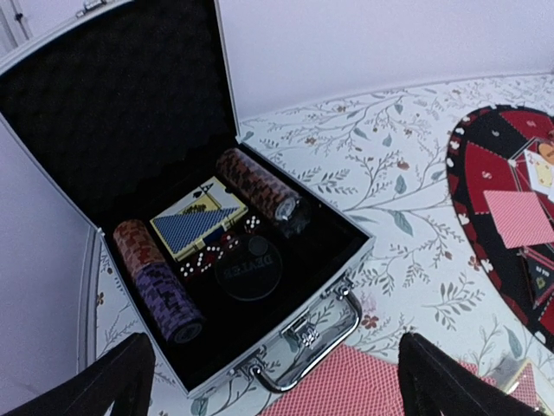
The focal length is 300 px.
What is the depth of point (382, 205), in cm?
30.9
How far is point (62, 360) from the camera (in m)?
0.238
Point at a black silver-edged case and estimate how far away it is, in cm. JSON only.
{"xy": [355, 251], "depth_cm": 24.2}
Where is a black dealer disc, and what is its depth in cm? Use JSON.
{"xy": [248, 269], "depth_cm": 25.8}
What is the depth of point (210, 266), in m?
0.267
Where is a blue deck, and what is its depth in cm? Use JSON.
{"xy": [197, 224], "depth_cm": 29.1}
